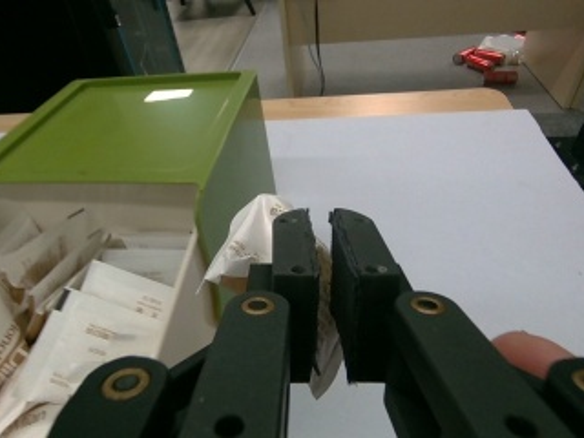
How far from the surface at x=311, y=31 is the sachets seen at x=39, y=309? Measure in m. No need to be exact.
roughly 1.51 metres
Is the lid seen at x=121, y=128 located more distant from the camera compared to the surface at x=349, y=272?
yes
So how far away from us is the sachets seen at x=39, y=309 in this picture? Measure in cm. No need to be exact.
roughly 20 centimetres
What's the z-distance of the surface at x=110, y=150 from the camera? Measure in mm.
roughly 206 millimetres
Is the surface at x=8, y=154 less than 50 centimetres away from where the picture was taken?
yes
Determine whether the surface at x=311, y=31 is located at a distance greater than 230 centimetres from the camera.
no
